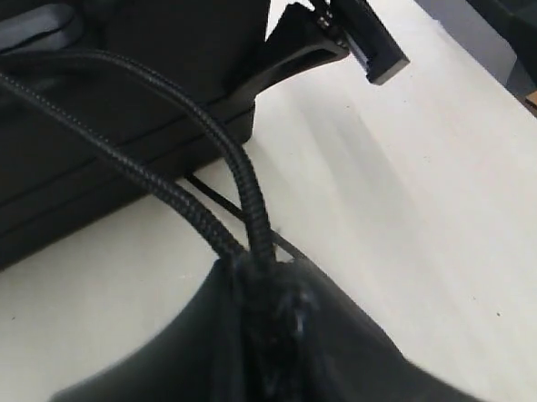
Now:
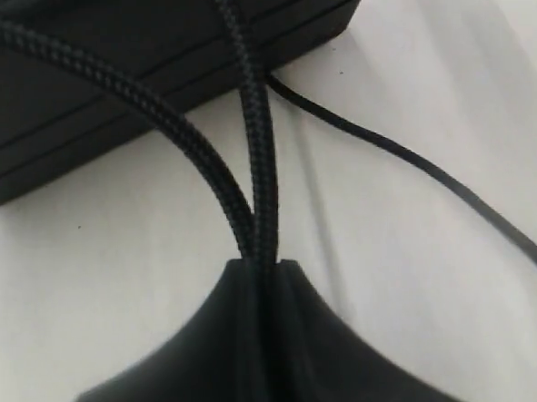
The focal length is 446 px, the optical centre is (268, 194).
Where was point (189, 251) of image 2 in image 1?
[111, 329]
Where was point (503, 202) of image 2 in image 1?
[367, 260]
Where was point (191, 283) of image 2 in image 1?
[112, 357]
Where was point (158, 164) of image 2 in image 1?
[85, 256]
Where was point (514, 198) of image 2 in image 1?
[375, 256]
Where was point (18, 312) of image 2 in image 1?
out of view
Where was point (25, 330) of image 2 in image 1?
out of view
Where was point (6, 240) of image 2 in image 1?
out of view
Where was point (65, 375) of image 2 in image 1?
out of view
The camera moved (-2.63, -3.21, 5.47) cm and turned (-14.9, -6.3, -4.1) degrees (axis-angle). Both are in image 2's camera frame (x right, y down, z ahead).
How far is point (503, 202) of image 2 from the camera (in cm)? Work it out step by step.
Match in image 1: (367, 260)
Lens distortion: small
With the camera's turn undone = (367, 260) rotated by (14.9, 6.3, 4.1) degrees = (418, 152)
Disparity in x = 418 - 503 = -85 px
Pixels from centre = 418 - 268 = 150 px
Depth = (focal length * move right - pixels from centre * move ahead) / disparity = (446 * (-2.63) - 150 * 5.47) / (-85) = (-1172.98 - 820.5) / (-85) = -1993.48 / (-85) = 23.5 cm
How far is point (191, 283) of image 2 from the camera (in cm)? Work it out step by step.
Match in image 1: (112, 357)
Lens distortion: small
With the camera's turn undone = (112, 357) rotated by (14.9, 6.3, 4.1) degrees = (166, 223)
Disparity in y = 223 - 283 = -60 px
Pixels from centre = 223 - 194 = 29 px
Depth = (focal length * move down - pixels from centre * move ahead) / disparity = (446 * (-3.21) - 29 * 5.47) / (-60) = (-1431.66 - 158.63) / (-60) = -1590.29 / (-60) = 26.5 cm
